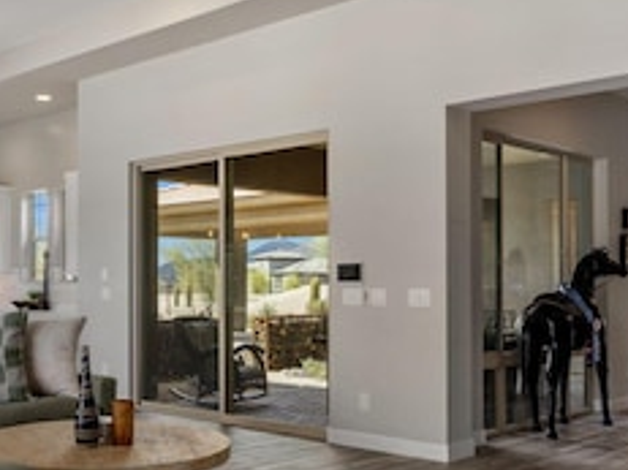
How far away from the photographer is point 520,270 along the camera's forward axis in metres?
7.24

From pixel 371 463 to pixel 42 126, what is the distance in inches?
227

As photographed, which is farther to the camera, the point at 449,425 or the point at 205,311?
the point at 205,311

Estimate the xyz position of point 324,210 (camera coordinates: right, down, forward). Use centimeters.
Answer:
(5, -17, 649)

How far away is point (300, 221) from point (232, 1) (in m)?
1.73

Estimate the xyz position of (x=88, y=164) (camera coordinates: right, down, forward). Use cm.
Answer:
(-207, -64, 777)

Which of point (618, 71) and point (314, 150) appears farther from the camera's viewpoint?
point (314, 150)

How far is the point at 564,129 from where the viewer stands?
7.63 meters

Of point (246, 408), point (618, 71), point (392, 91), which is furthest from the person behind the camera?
point (246, 408)

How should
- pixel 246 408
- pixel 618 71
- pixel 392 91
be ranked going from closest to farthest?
pixel 618 71
pixel 392 91
pixel 246 408

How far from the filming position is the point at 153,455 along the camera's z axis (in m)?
3.29

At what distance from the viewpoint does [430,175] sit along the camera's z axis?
5.72m

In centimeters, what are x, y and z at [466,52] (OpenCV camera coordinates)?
(87, -108, 555)

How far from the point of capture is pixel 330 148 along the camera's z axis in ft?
20.3

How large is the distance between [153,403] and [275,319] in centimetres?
137

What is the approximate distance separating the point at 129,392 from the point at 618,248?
4505 mm

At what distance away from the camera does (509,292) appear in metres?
7.09

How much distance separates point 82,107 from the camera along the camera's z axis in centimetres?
786

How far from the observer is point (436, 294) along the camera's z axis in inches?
223

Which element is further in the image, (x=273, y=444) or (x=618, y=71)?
(x=273, y=444)

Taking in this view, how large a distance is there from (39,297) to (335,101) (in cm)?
453

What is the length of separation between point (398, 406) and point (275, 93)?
239 cm

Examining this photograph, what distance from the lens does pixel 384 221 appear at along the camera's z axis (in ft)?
19.4
